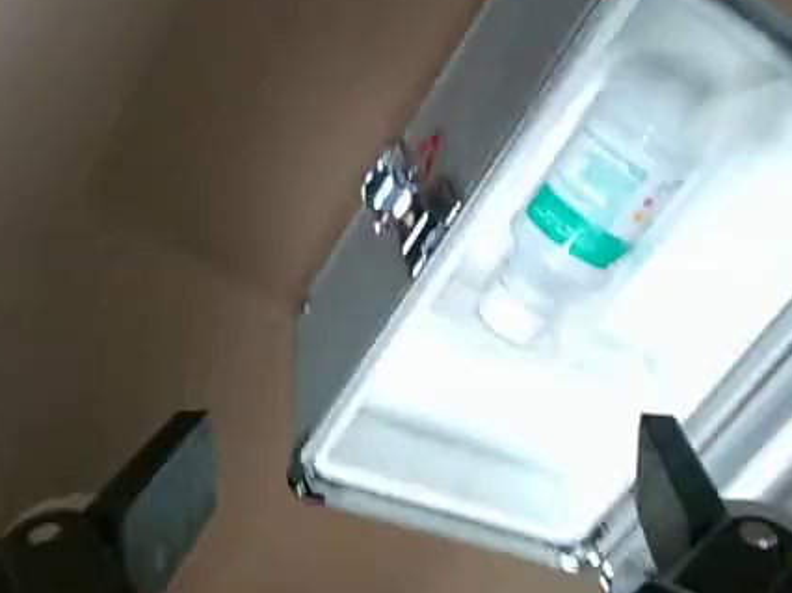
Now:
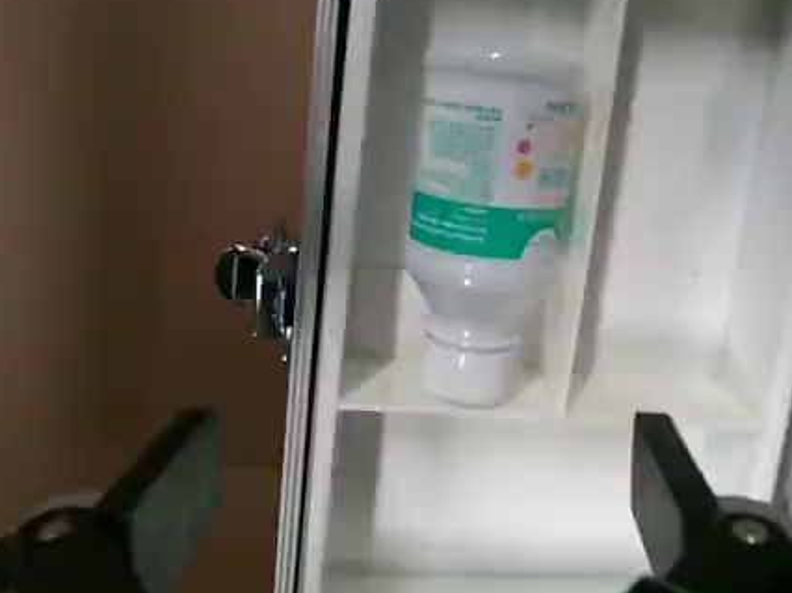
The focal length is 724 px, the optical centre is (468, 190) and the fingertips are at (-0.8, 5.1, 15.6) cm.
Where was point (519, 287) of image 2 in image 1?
[585, 283]
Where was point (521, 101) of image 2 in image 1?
[660, 171]
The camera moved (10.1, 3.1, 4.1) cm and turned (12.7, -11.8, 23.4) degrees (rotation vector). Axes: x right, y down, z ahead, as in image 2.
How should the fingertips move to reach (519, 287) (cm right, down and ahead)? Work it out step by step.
Same point in image 1: (585, 283)
Lens distortion: small
Corrected for the turn = (585, 283) rotated by (-12.7, 11.8, -23.4) degrees = (818, 367)
Parallax in x = 818 - 519 = 299 px
Pixels from centre = 818 - 468 = 350 px
Depth = (focal length * move right - pixels from centre * move ahead) / parallax = (724 * 10.1 - 350 * 4.1) / 299 = (7312.4 - 1435) / 299 = 5877.4 / 299 = 19.7 cm
Right of the camera = (x - centre x) * depth / focal length = (519 - 468) * 19.7 / 724 = 1.4 cm
Down from the camera = (y - centre y) * depth / focal length = (287 - 190) * 19.7 / 724 = 2.6 cm
From the fingertips = (right, down, depth) - fingertips = (1.4, 2.6, 19.7) - (-0.8, 5.1, 15.6) = (2.2, -2.5, 4.1) cm
Between the fingers? no
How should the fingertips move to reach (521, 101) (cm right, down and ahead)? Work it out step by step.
Same point in image 1: (660, 171)
Lens distortion: small
Corrected for the turn = (660, 171) rotated by (-12.7, 11.8, -23.4) degrees = (837, 220)
Parallax in x = 837 - 521 = 316 px
Pixels from centre = 837 - 468 = 369 px
Depth = (focal length * move right - pixels from centre * move ahead) / parallax = (724 * 10.1 - 369 * 4.1) / 316 = (7312.4 - 1512.9) / 316 = 5799.5 / 316 = 18.4 cm
Right of the camera = (x - centre x) * depth / focal length = (521 - 468) * 18.4 / 724 = 1.3 cm
Down from the camera = (y - centre y) * depth / focal length = (101 - 190) * 18.4 / 724 = -2.3 cm
From the fingertips = (right, down, depth) - fingertips = (1.3, -2.3, 18.4) - (-0.8, 5.1, 15.6) = (2.1, -7.4, 2.8) cm
Between the fingers? no
